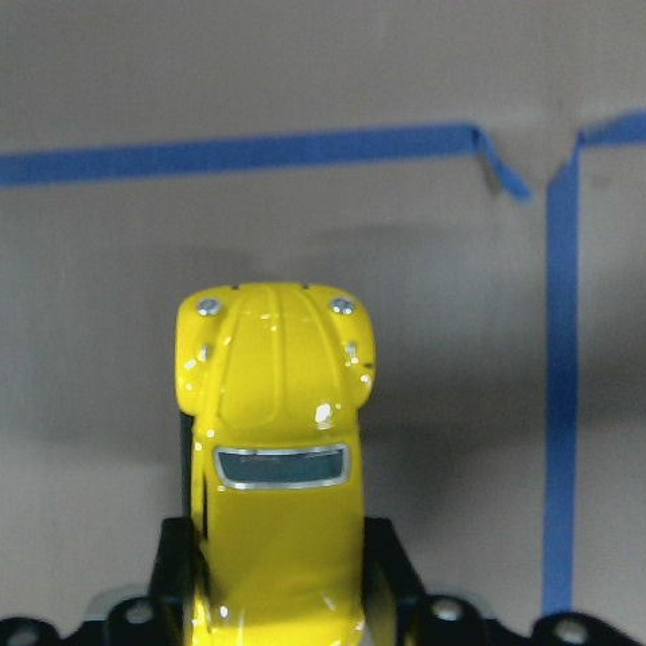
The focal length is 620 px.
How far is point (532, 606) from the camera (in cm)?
21.9
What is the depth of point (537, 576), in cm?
21.7
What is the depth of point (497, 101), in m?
0.20
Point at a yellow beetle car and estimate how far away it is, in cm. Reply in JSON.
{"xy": [273, 355], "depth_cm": 14.1}
